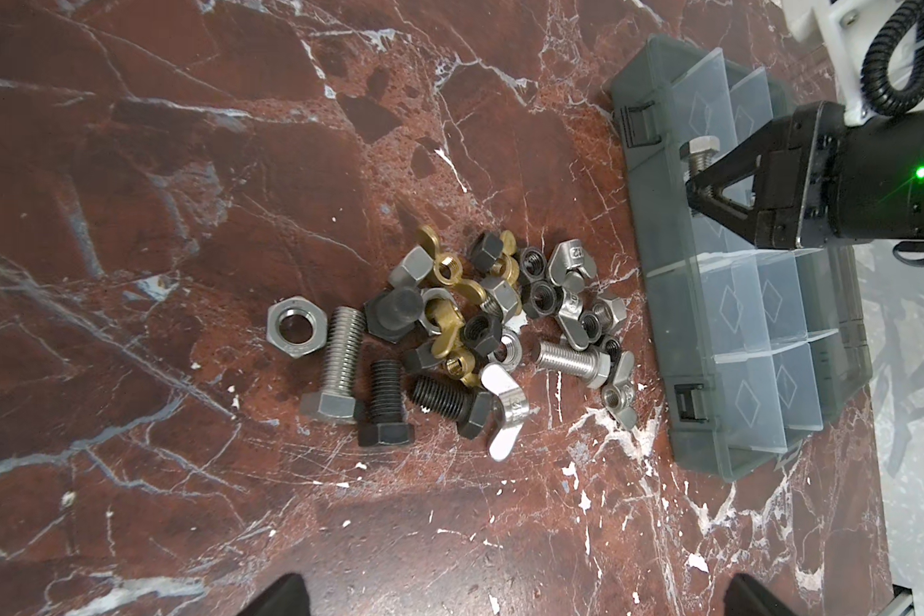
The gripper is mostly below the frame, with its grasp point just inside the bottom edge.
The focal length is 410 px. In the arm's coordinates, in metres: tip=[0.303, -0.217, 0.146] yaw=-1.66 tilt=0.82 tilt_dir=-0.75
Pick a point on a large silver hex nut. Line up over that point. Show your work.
Large silver hex nut: at (291, 308)
Where the gripper would land: (370, 508)
Gap right in the picture ≈ -0.043 m
Gap up in the picture ≈ 0.086 m
Picture right, in the arm's axes = (cos(yaw), sin(yaw)) = (cos(-1.66), sin(-1.66)) = (-0.089, -0.996)
Picture up, in the arm's axes = (-sin(yaw), cos(yaw)) = (0.996, -0.089)
Move = gap right × picture right + gap up × picture up = -0.043 × (-0.089, -0.996) + 0.086 × (0.996, -0.089) = (0.089, 0.035) m
Target = tip + move = (0.303, -0.217) + (0.089, 0.035) = (0.392, -0.182) m
Distance to move = √(0.089² + 0.035²) = 0.096 m
Lined up before the move (within 0.02 m)? 0.096 ≥ 0.02, so no
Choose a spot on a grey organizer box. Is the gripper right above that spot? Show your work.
Grey organizer box: at (753, 315)
Where the gripper would land: (370, 508)
Gap right in the picture ≈ 0.269 m
Gap up in the picture ≈ 0.117 m
Picture right, in the arm's axes = (cos(yaw), sin(yaw)) = (cos(-1.66), sin(-1.66)) = (-0.089, -0.996)
Picture up, in the arm's axes = (-sin(yaw), cos(yaw)) = (0.996, -0.089)
Move = gap right × picture right + gap up × picture up = 0.269 × (-0.089, -0.996) + 0.117 × (0.996, -0.089) = (0.093, -0.278) m
Target = tip + move = (0.303, -0.217) + (0.093, -0.278) = (0.396, -0.495) m
Distance to move = √(0.093² + (-0.278)²) = 0.293 m
Lined up (within 0.02 m)? 0.293 ≥ 0.02, so no
